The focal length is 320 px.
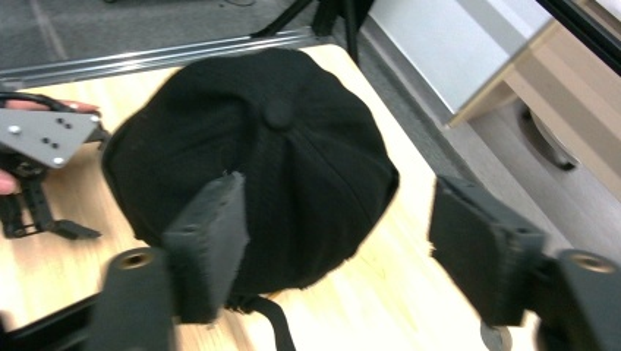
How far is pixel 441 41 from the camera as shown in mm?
1380

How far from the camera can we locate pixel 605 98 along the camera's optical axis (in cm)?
104.3

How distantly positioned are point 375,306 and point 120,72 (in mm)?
1255

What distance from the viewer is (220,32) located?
4.816ft

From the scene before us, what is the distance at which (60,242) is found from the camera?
335 mm

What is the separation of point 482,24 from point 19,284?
1.49 meters

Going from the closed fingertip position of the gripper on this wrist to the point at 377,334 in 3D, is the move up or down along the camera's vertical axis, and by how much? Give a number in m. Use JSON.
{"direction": "down", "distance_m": 0.185}

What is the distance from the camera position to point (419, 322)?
40.3 centimetres

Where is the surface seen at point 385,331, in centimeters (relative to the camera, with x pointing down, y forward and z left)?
(19.1, 38.6, -9.2)

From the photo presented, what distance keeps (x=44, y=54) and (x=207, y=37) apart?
23.79 inches

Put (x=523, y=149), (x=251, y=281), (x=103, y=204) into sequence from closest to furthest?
1. (x=251, y=281)
2. (x=103, y=204)
3. (x=523, y=149)

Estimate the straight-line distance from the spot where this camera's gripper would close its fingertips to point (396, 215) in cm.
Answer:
38.2

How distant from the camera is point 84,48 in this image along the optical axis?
1.22 metres

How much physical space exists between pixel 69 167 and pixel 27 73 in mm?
1049

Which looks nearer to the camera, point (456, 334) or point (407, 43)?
point (456, 334)

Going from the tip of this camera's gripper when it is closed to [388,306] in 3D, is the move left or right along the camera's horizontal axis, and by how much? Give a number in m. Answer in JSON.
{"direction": "right", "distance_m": 0.091}

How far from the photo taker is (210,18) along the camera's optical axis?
149.2cm

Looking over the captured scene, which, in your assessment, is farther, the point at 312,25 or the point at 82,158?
the point at 312,25

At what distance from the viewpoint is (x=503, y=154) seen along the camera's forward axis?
5.036ft

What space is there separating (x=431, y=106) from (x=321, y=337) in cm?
140.5

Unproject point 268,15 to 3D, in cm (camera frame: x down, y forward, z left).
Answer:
(-82.2, 162.8, 21.1)

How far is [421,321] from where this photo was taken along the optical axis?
0.41 m

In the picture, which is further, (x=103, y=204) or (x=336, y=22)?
(x=336, y=22)

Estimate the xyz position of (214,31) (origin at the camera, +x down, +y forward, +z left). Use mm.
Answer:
(-663, 1461, 439)

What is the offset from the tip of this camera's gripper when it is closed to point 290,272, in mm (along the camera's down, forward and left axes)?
(52, 78, 20)

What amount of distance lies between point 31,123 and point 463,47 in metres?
1.45

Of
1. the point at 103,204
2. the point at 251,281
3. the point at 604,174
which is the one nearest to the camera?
the point at 251,281
